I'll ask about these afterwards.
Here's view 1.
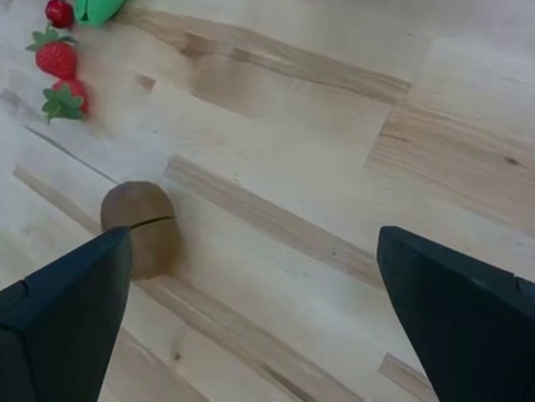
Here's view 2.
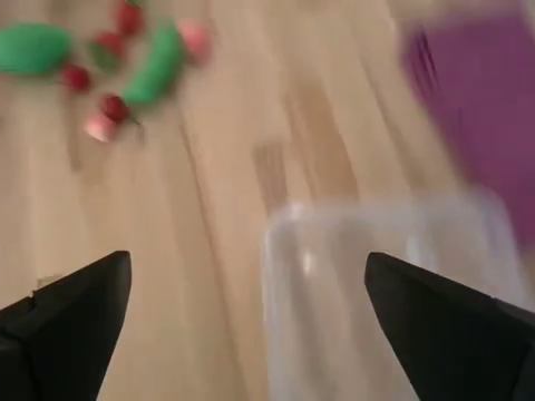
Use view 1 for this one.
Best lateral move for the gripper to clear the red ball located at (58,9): right.
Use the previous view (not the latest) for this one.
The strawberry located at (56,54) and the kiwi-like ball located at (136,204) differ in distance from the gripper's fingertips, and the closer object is the kiwi-like ball.
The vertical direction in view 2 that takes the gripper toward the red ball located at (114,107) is up.
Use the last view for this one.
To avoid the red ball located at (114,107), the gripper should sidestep right.
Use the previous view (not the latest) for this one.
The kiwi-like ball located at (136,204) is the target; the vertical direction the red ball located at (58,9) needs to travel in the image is down.
